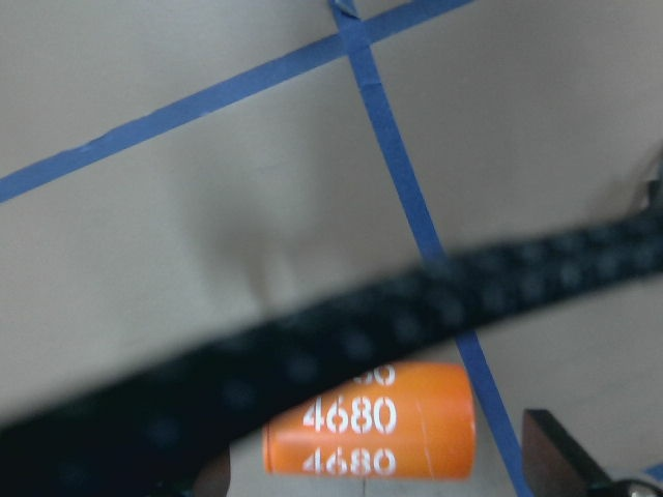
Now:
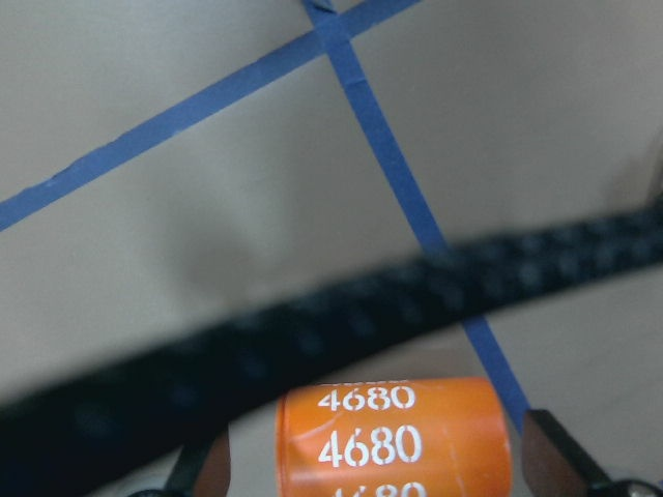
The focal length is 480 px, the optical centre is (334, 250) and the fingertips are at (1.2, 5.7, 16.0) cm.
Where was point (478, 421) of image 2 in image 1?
[449, 402]
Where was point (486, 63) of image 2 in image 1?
[491, 78]
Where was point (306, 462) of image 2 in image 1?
[291, 423]
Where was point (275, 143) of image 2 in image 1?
[293, 132]
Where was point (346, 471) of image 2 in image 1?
[326, 435]
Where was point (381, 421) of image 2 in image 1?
[362, 393]
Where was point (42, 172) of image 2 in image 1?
[80, 138]
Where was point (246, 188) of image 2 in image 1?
[262, 171]
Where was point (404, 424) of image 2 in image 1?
[383, 398]
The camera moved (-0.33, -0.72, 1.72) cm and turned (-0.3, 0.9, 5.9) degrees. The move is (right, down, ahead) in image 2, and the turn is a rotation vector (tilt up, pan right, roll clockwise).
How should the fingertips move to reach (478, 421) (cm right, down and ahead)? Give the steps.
Match in image 1: (449, 402)
Lens distortion: small
Without the rotation = (449, 402) rotated by (0.3, -0.9, -5.9) degrees = (456, 387)
Parallax in y = 387 - 421 = -34 px
Pixels from centre = 387 - 250 = 137 px
Depth = (focal length × move down - pixels from centre × move ahead) / parallax = (480 × (-0.72) - 137 × 1.72) / (-34) = (-345.6 - 235.64) / (-34) = -581.24 / (-34) = 17.1 cm
Right of the camera = (x - centre x) × depth / focal length = (478 - 334) × 17.1 / 480 = 5.1 cm
Down from the camera = (y - centre y) × depth / focal length = (421 - 250) × 17.1 / 480 = 6.1 cm
From the fingertips = (right, down, depth) - fingertips = (5.1, 6.1, 17.1) - (1.2, 5.7, 16.0) = (3.9, 0.4, 1.1) cm
Between the fingers? maybe
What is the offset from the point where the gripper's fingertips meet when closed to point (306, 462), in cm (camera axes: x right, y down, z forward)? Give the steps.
Match in image 1: (291, 423)
Lens distortion: small
Without the rotation = (291, 423) rotated by (0.3, -0.9, -5.9) degrees = (301, 424)
Parallax in y = 424 - 462 = -38 px
Pixels from centre = 424 - 250 = 174 px
Depth = (focal length × move down - pixels from centre × move ahead) / parallax = (480 × (-0.72) - 174 × 1.72) / (-38) = (-345.6 - 299.28) / (-38) = -644.88 / (-38) = 17.0 cm
Right of the camera = (x - centre x) × depth / focal length = (306 - 334) × 17.0 / 480 = -1.0 cm
Down from the camera = (y - centre y) × depth / focal length = (462 - 250) × 17.0 / 480 = 7.5 cm
From the fingertips = (right, down, depth) - fingertips = (-1.0, 7.5, 17.0) - (1.2, 5.7, 16.0) = (-2.2, 1.8, 1.0) cm
Between the fingers? no
